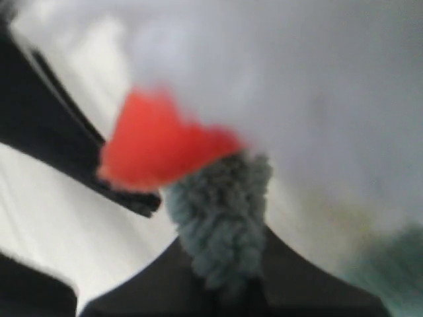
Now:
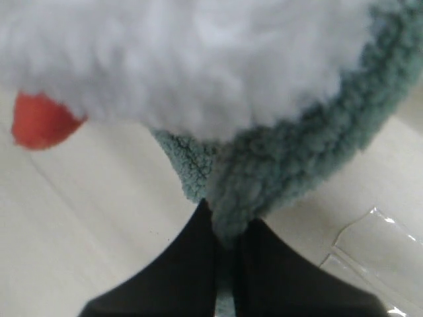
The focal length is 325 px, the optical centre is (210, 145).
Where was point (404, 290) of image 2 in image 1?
out of view
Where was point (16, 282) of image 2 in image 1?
[42, 261]
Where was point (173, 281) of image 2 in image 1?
on the gripper
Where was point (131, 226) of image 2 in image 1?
[168, 231]
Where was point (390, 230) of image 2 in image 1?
out of view
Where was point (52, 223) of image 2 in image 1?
[87, 210]
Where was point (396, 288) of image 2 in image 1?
out of view
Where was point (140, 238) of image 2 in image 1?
hidden
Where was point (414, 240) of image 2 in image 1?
out of view
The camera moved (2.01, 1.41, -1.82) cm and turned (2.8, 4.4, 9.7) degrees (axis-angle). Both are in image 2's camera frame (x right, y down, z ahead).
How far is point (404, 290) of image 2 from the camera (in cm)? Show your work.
In image 1: out of view, so can't triangulate
Depth: about 15.5 cm
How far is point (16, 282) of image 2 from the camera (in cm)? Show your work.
In image 1: (42, 261)
Lens distortion: small
Without the rotation = (42, 261) rotated by (-2.8, -4.4, -9.7) degrees = (30, 315)
Disparity in y = 315 - 282 = 33 px
Pixels from centre = 315 - 145 = 170 px
Depth = (focal length * move down - pixels from centre * move ahead) / disparity = (325 * 1.41 - 170 * (-1.82)) / 33 = (458.25 - (-309.4)) / 33 = 767.65 / 33 = 23.3 cm
